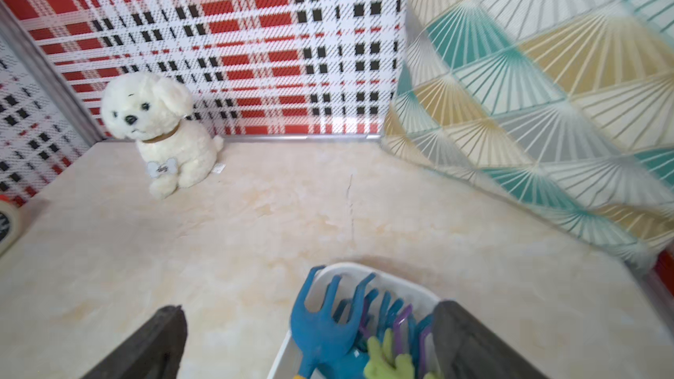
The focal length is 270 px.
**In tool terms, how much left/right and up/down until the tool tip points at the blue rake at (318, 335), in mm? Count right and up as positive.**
[+10, -171]

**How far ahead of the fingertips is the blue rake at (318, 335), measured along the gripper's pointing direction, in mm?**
111

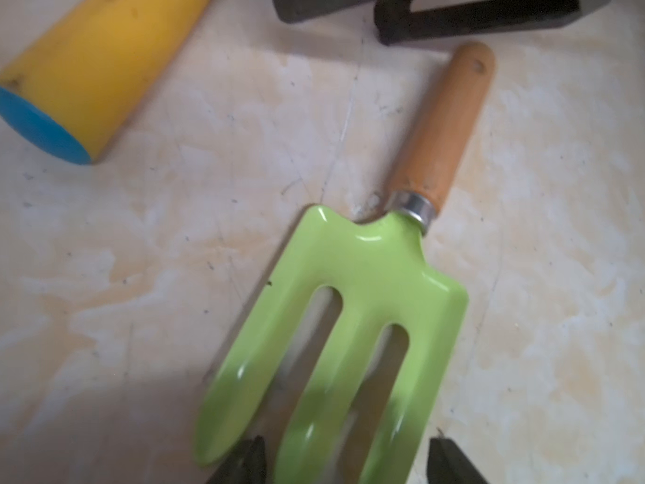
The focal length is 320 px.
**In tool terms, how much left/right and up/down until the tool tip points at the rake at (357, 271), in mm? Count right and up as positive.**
[+5, +36]

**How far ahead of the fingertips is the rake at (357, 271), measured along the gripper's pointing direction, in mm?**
46

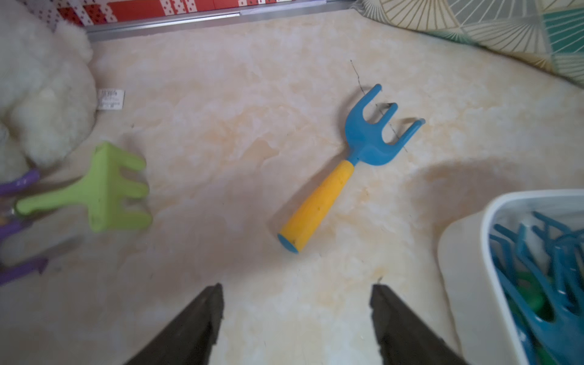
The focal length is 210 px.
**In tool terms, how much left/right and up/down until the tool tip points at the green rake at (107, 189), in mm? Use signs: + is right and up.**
[-157, +5]

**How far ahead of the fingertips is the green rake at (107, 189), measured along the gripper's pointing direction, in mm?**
87

